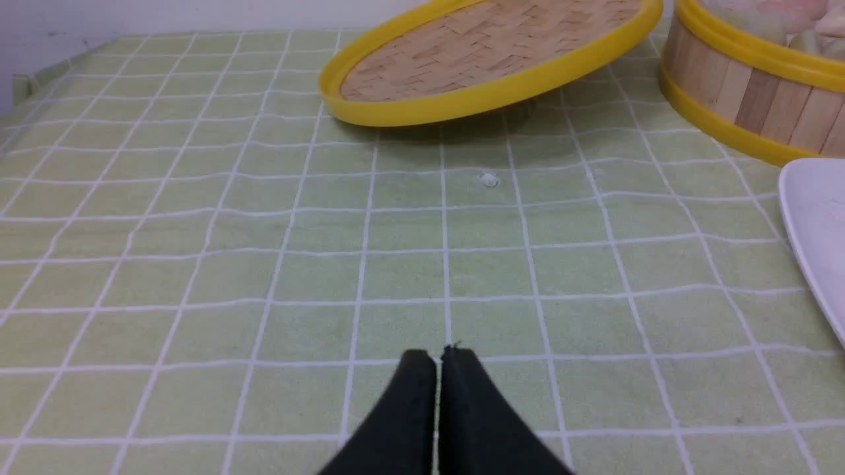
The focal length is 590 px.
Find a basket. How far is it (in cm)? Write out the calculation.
Position in the image: (755, 91)
Endpoints: (731, 147), (775, 44)
Span in pixels = √((775 − 731)² + (147 − 44)²) = 112 px
Physical span ≈ 7.1 cm
Distance from the camera = focal length × physical span ÷ span in pixels = 590 × 7.1 ÷ 112 = 37.4 cm
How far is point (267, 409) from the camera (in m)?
0.27
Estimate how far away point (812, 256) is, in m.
0.32
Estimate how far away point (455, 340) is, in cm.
29.6
